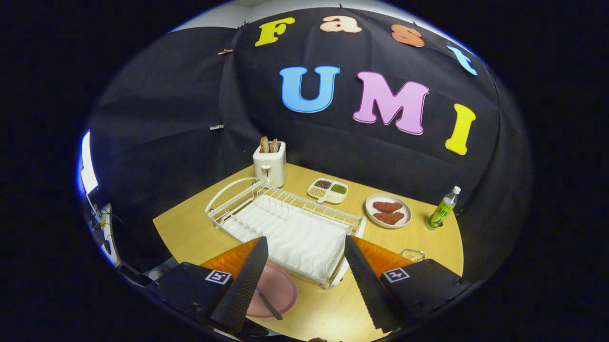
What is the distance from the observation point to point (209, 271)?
64 millimetres

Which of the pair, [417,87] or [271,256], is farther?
[417,87]

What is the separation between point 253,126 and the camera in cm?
87.6

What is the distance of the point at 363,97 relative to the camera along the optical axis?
0.598 metres

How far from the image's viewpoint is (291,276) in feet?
0.964

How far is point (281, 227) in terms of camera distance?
1.442 ft

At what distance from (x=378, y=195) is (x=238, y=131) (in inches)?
35.09

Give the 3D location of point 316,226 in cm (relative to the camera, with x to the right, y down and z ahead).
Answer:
(2.3, 17.2, 44.8)

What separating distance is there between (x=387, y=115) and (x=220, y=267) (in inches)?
30.71

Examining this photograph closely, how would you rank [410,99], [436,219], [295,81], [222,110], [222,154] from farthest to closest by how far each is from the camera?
[222,154]
[222,110]
[295,81]
[410,99]
[436,219]

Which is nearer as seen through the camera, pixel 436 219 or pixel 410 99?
pixel 436 219

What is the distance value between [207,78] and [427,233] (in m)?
1.428

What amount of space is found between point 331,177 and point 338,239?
0.426 m

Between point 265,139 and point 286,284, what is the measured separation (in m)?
0.582

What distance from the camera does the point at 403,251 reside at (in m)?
0.371

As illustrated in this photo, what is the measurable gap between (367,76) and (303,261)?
0.847m

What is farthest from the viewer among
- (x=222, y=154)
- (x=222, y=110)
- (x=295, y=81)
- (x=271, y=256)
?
(x=222, y=154)

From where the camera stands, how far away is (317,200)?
0.595m

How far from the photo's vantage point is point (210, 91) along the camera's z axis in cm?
66.8

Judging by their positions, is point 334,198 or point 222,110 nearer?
point 334,198

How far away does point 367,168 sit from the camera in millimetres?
757

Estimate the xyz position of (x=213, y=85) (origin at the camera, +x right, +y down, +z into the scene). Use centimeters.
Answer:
(-58.6, -65.0, 65.7)

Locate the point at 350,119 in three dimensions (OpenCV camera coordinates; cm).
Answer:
(20.0, -31.4, 67.3)
